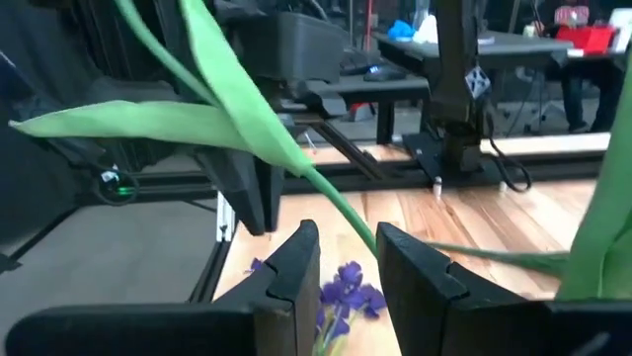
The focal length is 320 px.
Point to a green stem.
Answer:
(340, 206)

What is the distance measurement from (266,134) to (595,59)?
246.4 centimetres

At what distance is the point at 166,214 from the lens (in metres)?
1.939

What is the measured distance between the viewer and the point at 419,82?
2.972ft

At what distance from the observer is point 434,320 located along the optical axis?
6.4 cm

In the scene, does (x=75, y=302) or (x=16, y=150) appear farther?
(x=16, y=150)

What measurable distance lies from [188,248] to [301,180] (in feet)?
4.414

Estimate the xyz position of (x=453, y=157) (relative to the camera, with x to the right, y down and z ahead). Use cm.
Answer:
(21.4, -3.2, 51.9)

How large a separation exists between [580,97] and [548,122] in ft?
2.634

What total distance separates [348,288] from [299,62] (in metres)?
0.221

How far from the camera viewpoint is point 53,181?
5.931 ft

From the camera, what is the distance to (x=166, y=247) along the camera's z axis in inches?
65.38

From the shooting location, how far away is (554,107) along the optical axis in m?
2.805

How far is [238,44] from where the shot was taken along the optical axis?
193 mm

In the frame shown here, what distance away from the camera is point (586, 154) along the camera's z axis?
549 mm

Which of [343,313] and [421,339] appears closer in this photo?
[421,339]

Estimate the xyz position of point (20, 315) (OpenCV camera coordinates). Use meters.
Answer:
(-1.250, 0.573, 1.306)

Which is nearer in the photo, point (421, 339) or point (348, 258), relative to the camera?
point (421, 339)
